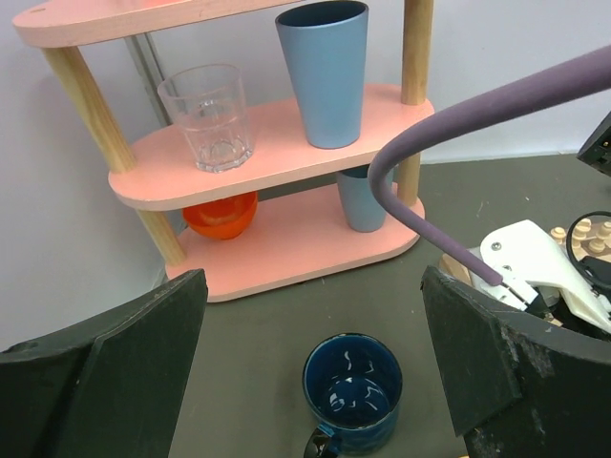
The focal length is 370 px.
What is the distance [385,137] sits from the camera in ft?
1.346

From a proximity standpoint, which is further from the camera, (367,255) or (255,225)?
(255,225)

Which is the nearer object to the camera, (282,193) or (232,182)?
(232,182)

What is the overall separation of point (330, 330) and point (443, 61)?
46.8 centimetres

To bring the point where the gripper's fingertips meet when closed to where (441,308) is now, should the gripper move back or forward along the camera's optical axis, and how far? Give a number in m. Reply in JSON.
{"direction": "back", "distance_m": 0.023}

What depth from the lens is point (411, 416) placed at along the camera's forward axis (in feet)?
1.239

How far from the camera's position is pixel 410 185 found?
1.783 ft

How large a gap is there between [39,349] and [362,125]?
41.0cm

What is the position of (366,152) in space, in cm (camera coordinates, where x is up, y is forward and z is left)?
(8.2, 39.7, -5.9)

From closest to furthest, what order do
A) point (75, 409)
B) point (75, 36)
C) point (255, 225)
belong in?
point (75, 409)
point (75, 36)
point (255, 225)

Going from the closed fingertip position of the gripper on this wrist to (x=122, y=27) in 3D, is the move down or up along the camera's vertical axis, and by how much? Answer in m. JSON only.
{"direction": "up", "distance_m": 0.171}

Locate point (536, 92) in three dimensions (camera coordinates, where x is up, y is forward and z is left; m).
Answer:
(0.027, 0.073, -0.044)

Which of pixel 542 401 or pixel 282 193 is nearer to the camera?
pixel 542 401

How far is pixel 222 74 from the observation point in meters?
0.394

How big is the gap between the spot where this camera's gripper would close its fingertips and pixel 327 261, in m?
0.364

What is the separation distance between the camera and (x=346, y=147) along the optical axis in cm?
40.7

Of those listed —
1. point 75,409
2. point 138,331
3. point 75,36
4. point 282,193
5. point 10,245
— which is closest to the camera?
point 75,409

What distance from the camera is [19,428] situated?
0.061 meters

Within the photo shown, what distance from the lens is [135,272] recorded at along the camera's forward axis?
0.550 meters

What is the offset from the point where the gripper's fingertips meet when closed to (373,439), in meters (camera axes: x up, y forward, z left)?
(-0.164, 0.174, -0.054)

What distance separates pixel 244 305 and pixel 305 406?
0.163 metres

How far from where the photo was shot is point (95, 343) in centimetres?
7.7

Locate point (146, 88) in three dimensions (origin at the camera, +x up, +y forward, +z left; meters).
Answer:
(0.242, 0.634, 0.281)

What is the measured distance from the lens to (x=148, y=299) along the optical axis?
0.108m

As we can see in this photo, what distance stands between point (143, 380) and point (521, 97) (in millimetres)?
111

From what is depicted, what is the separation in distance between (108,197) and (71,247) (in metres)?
0.095

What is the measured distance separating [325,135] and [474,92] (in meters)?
0.386
